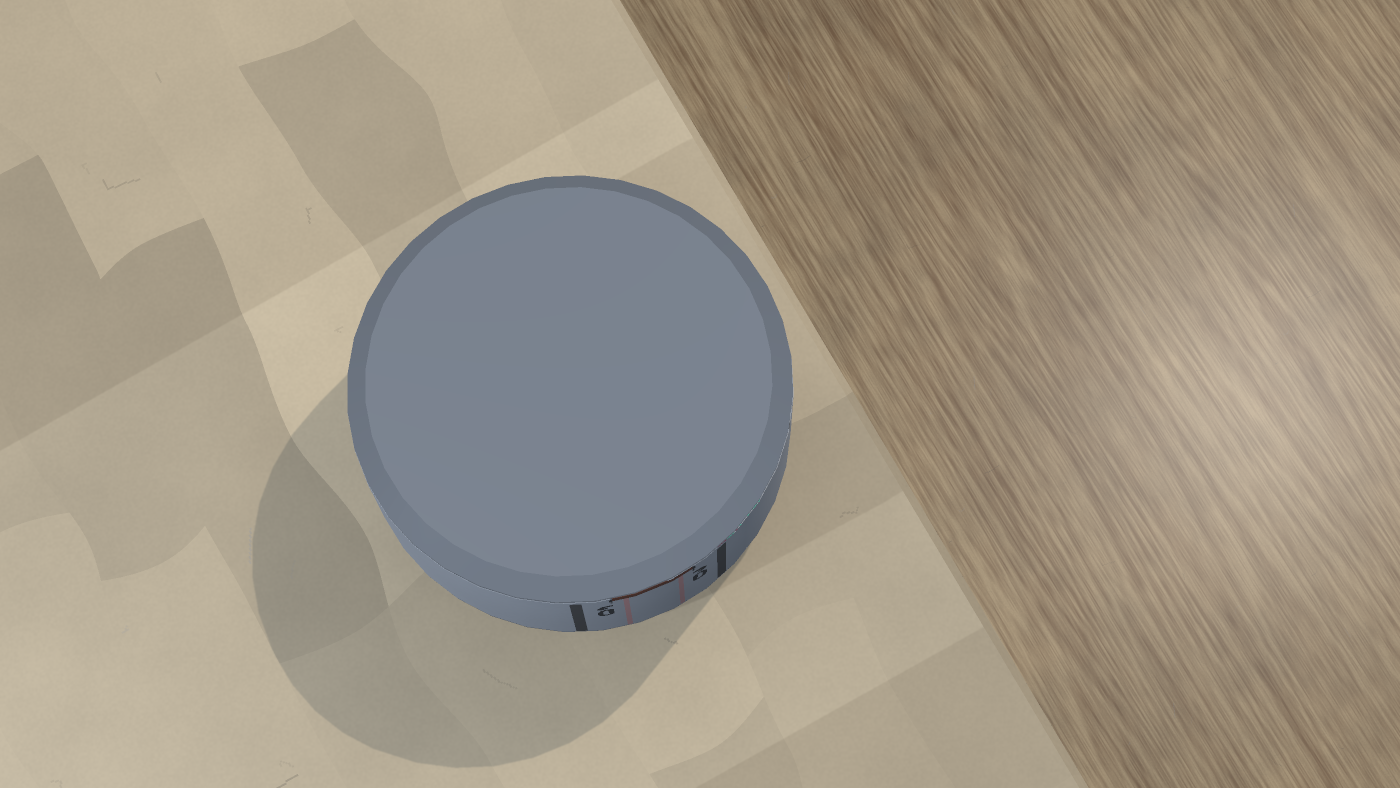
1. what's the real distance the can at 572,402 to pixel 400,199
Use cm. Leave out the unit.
7.5
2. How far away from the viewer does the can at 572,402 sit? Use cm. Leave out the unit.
49.9
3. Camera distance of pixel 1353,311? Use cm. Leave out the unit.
141.8
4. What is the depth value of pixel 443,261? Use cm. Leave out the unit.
50.7
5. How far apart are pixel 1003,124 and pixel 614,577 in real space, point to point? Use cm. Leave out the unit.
99.5
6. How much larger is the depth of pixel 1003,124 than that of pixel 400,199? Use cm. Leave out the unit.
90.3
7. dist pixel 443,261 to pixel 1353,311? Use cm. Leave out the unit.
99.4
